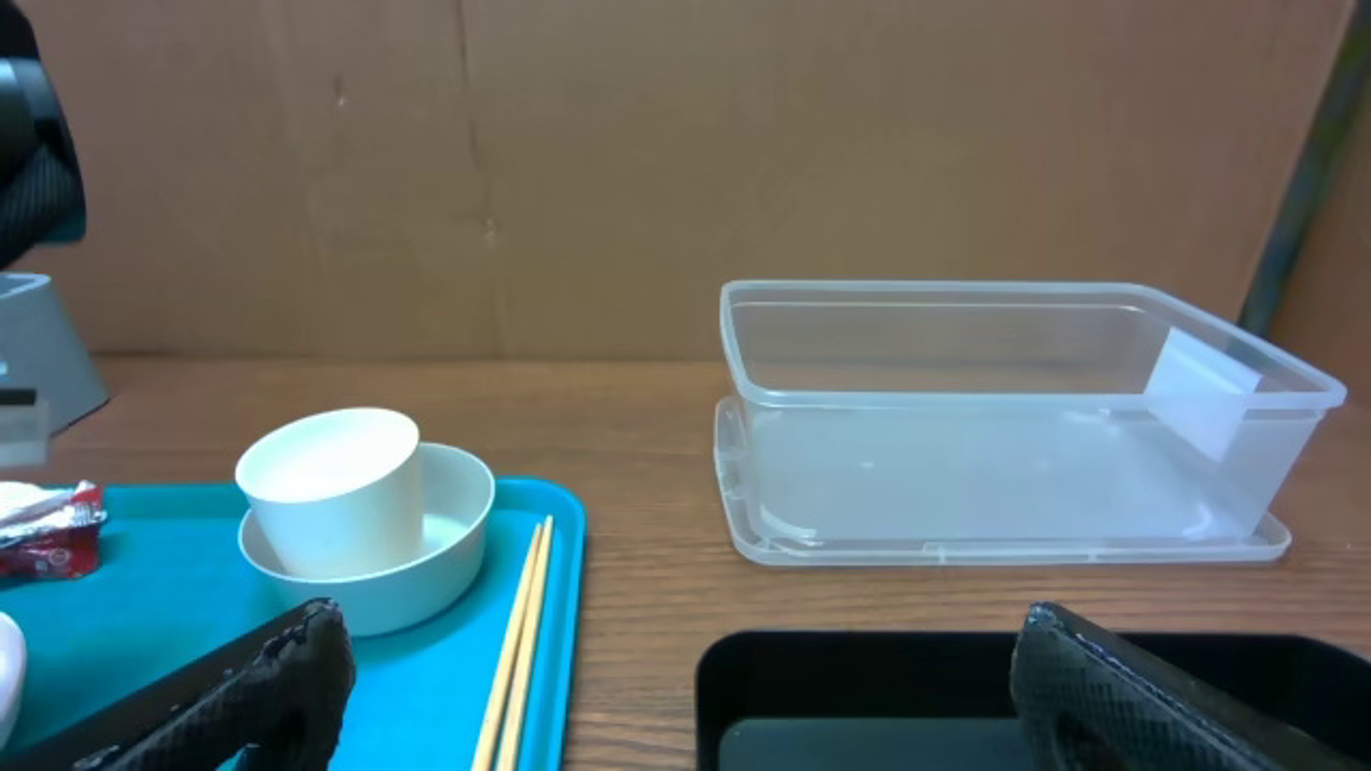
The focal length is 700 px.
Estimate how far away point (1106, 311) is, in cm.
50.3
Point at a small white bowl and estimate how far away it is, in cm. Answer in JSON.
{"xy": [393, 598], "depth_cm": 32.2}
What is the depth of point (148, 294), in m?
0.617
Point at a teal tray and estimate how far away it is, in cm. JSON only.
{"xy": [121, 624], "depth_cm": 33.9}
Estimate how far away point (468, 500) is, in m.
0.394
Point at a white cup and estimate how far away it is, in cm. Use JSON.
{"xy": [330, 482], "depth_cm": 30.6}
